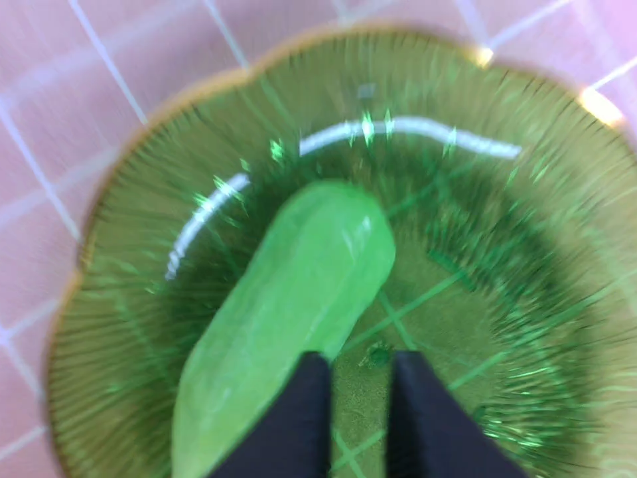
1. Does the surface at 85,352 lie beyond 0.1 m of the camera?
yes
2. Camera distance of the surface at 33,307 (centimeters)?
23.6 cm
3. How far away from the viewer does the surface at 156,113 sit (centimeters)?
23.7 cm
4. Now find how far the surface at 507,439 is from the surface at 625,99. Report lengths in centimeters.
15.3 cm
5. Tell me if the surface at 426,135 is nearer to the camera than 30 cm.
yes
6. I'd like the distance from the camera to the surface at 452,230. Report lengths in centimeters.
24.7 cm
